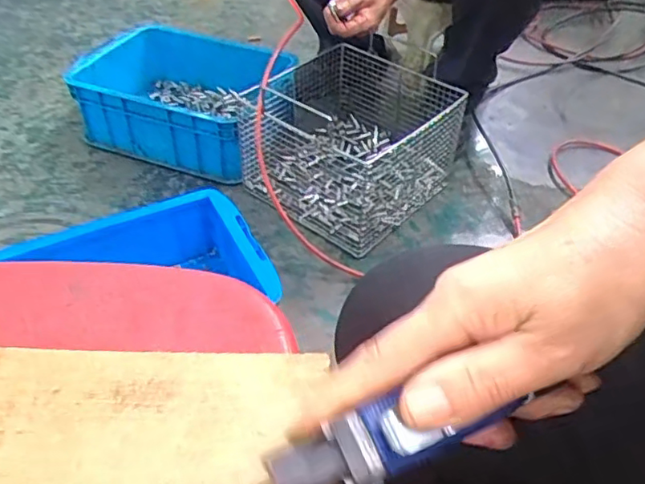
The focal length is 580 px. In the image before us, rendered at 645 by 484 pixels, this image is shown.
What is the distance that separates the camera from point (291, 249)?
1.049 m

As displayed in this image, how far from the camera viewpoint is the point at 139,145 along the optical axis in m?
1.220

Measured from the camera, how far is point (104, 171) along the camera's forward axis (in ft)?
4.086

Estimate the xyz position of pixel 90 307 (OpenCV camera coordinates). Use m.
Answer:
(-0.118, 0.033, 0.297)

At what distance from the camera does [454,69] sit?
1147 millimetres

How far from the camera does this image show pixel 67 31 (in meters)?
1.717

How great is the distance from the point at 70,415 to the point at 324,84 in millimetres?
1033

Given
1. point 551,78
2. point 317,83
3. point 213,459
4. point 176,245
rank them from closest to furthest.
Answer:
point 213,459, point 176,245, point 317,83, point 551,78

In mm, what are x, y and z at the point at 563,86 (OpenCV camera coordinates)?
(615, -396, 1487)

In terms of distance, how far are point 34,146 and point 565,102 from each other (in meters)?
1.250

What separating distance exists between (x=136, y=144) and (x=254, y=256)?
1.741ft

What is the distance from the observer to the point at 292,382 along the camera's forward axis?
26.1 cm

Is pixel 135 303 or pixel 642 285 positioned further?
pixel 135 303

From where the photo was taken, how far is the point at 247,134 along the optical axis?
107.6 cm

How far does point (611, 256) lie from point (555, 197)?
40.95 inches

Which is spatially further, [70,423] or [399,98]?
[399,98]

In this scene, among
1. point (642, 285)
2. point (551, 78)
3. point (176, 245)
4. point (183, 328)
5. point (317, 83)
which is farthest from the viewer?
point (551, 78)

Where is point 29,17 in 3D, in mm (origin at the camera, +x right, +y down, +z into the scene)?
(-897, -689, 1784)

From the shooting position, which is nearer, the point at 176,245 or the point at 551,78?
the point at 176,245

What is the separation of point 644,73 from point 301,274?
3.794ft

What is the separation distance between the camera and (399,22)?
1.612 metres

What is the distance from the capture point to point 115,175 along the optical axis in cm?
124.1

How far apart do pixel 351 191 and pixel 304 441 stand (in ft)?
3.125
